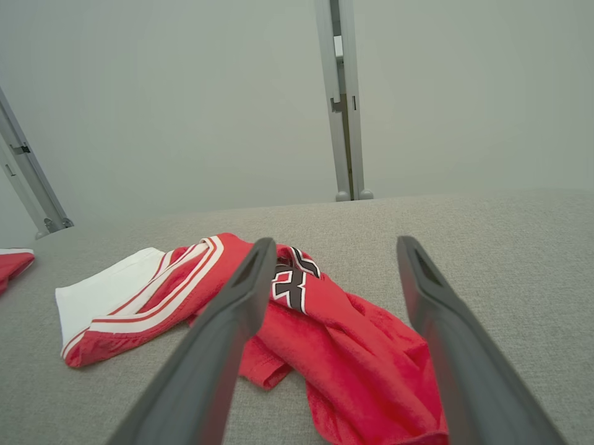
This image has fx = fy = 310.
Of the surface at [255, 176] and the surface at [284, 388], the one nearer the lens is the surface at [284, 388].
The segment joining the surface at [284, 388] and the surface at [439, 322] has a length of 19.6 centimetres.
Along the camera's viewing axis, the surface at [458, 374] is 6.1 centimetres out.
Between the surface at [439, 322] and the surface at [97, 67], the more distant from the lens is the surface at [97, 67].
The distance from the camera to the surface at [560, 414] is 17.8 centimetres.
